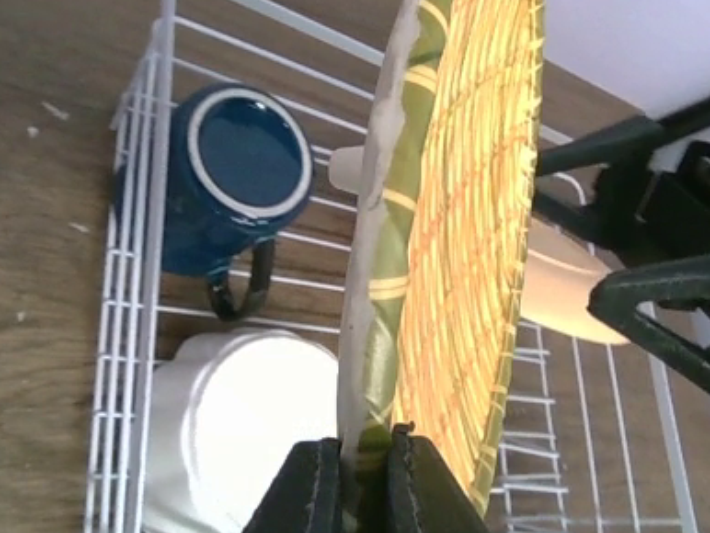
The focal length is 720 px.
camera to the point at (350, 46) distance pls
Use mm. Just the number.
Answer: 417
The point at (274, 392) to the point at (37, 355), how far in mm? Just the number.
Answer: 123
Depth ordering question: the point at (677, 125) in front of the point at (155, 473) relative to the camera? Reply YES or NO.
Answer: NO.
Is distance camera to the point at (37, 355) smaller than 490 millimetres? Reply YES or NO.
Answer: YES.
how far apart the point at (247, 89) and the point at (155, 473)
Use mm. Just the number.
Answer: 198
